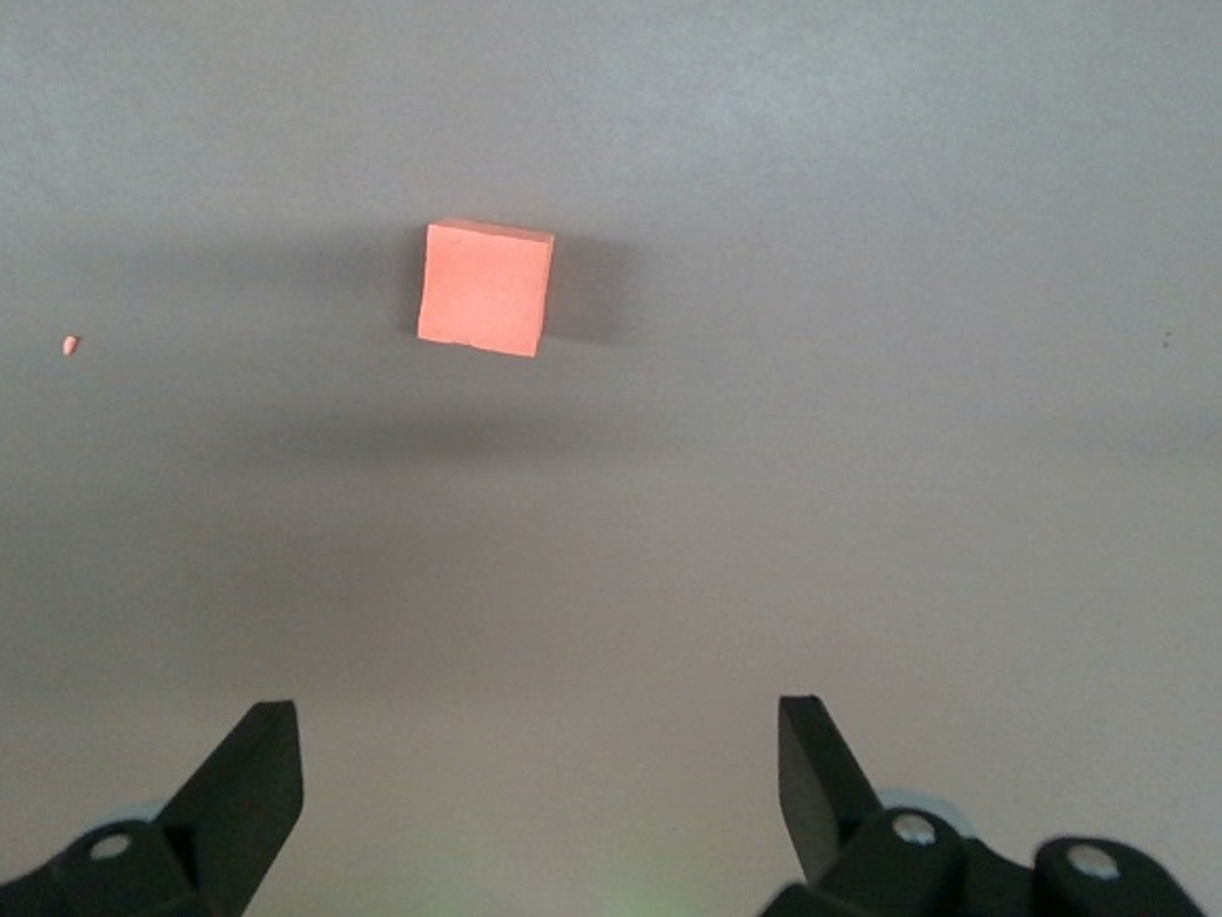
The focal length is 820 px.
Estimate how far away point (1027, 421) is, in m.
0.484
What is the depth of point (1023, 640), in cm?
52.5
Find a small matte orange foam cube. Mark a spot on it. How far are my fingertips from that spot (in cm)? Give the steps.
Where the fingertips would meet: pixel (540, 711), depth ≈ 16.4 cm
Small matte orange foam cube: pixel (489, 270), depth ≈ 41.0 cm
Ahead = object depth - fingertip depth = 41.0 - 16.4 = 24.6 cm
Right of the fingertips ≈ -4.2 cm
Down from the fingertips ≈ -13.3 cm
Distance = sqrt(ahead^2 + right^2 + down^2) = sqrt(24.6^2 + (-4.2)^2 + (-13.3)^2) = 28.3 cm
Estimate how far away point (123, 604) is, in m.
0.531
